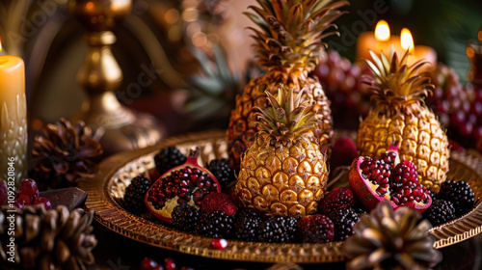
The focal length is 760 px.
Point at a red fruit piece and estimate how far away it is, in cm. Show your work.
Pixel: (180, 187)
Endpoints: (147, 208), (208, 171)
Apparent size = sqrt((208 - 147)**2 + (208 - 171)**2) = 71 px
Real size ~ 6.5 cm
Distance from the camera = focal length * real size / apparent size = 760 * 6.5 / 71 = 69.6 cm
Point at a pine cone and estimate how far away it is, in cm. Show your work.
Pixel: (65, 154)
Endpoints: (34, 178), (91, 132)
Apparent size = sqrt((91 - 34)**2 + (178 - 132)**2) = 73 px
Real size ~ 7.5 cm
Distance from the camera = focal length * real size / apparent size = 760 * 7.5 / 73 = 78.1 cm
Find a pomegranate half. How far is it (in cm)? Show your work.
Pixel: (388, 181)
Endpoints: (350, 169), (431, 198)
Apparent size = sqrt((431 - 350)**2 + (198 - 169)**2) = 86 px
Real size ~ 7.5 cm
Distance from the camera = focal length * real size / apparent size = 760 * 7.5 / 86 = 66.3 cm
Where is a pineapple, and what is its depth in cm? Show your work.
Pixel: (404, 119)
Endpoints: (372, 52), (433, 190)
Apparent size = sqrt((433 - 372)**2 + (190 - 52)**2) = 151 px
Real size ~ 14.3 cm
Distance from the camera = focal length * real size / apparent size = 760 * 14.3 / 151 = 72.0 cm
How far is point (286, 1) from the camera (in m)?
0.716
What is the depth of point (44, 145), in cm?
77.1
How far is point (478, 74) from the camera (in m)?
0.933
